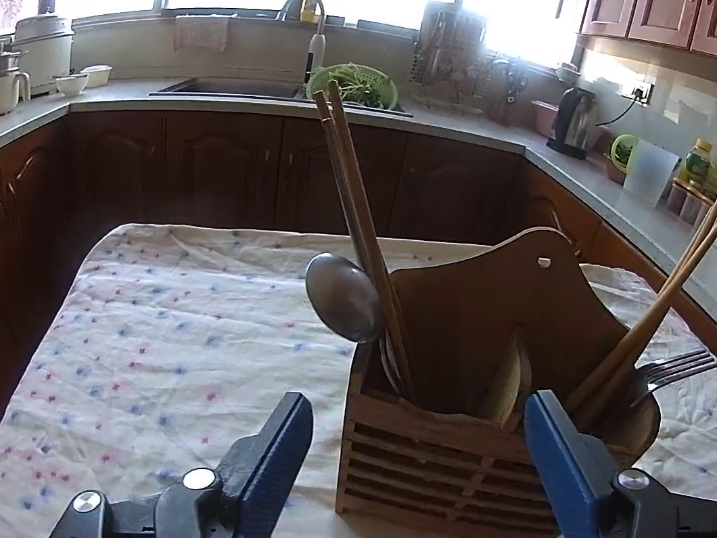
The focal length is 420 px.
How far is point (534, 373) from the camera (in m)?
0.224
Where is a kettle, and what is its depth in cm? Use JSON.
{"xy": [574, 121], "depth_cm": 122.4}
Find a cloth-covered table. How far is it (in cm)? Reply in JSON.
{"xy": [165, 334], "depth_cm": 31.9}
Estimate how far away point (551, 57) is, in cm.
170.0
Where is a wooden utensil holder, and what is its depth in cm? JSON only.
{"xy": [435, 456], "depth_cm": 18.9}
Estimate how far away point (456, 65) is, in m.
1.361
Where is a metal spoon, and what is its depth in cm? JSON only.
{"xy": [344, 298], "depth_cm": 14.7}
